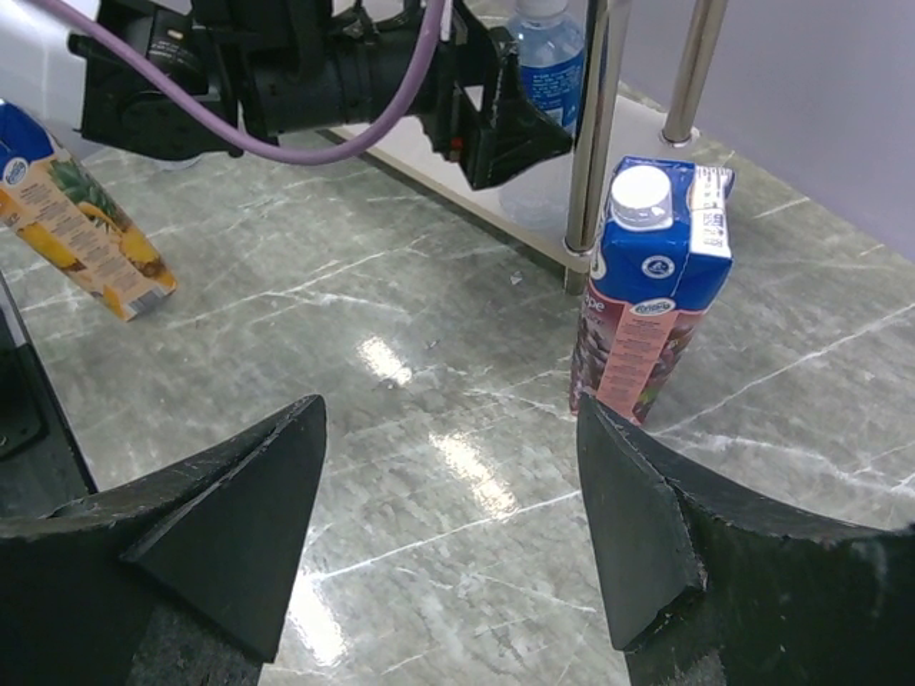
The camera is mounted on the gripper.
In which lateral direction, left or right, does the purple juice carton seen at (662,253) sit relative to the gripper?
Confirmed: right.
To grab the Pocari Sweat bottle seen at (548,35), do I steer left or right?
I'm going with right.
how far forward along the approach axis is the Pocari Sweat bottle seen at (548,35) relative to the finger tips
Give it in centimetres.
29.2 cm forward.
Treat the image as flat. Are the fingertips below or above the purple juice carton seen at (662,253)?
In the image, the fingertips are below the purple juice carton seen at (662,253).
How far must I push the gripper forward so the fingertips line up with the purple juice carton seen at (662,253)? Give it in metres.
Roughly 0.135 m ahead of the tips.
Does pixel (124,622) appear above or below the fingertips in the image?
In the image, pixel (124,622) is below the fingertips.
